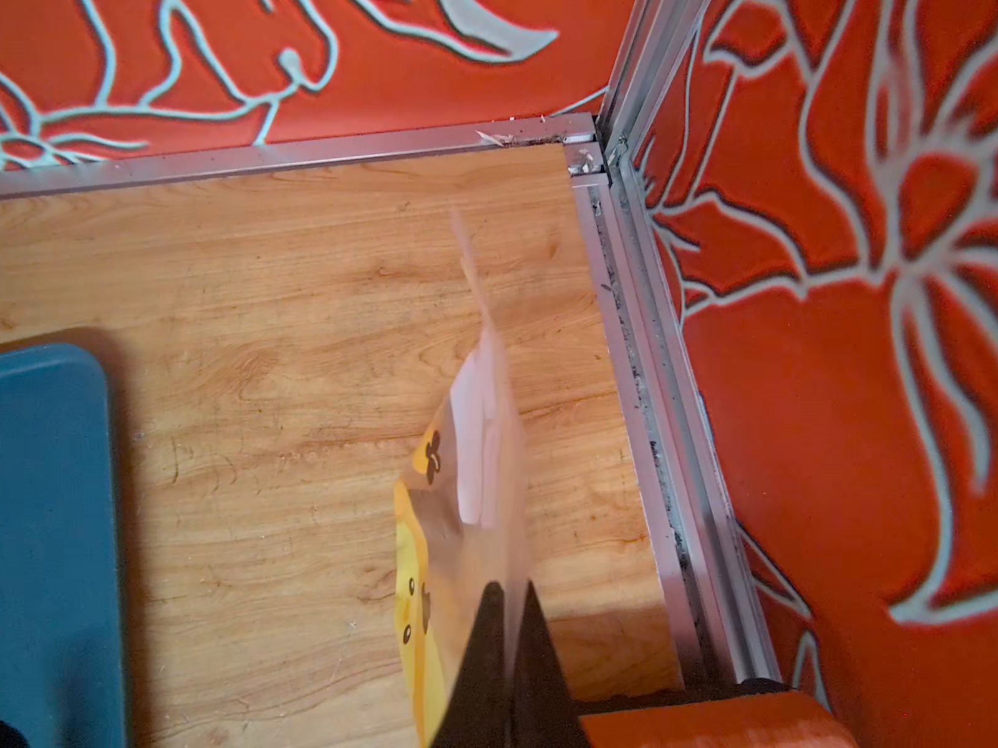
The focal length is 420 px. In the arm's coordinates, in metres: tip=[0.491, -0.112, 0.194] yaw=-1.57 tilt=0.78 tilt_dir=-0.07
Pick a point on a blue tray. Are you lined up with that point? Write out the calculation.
Blue tray: pixel (21, 570)
Where the gripper would land if it went straight down: (492, 545)
Offset right in the image ≈ -0.267 m
Offset up in the image ≈ -0.014 m
Image right, in the arm's axes = (cos(yaw), sin(yaw)) = (cos(-1.57), sin(-1.57)) = (0.001, -1.000)
Image up, in the arm's axes = (-sin(yaw), cos(yaw)) = (1.000, 0.001)
Move = offset right × image right + offset up × image up = -0.267 × (0.001, -1.000) + (-0.014) × (1.000, 0.001) = (-0.014, 0.267) m
Target = tip + move = (0.491, -0.112) + (-0.014, 0.267) = (0.477, 0.155) m
Distance to move = √((-0.014)² + 0.267²) = 0.267 m
Lined up (within 0.02 m)? 0.267 ≥ 0.02, so no
